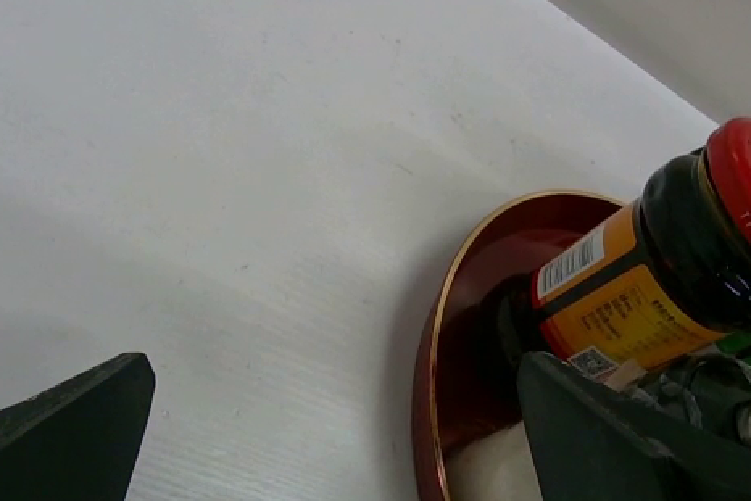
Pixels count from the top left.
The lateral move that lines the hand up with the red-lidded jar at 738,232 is 119mm right.
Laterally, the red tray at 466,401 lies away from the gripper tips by 54mm right.
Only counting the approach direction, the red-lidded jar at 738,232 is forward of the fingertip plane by 49mm.
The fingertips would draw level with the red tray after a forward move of 55mm.
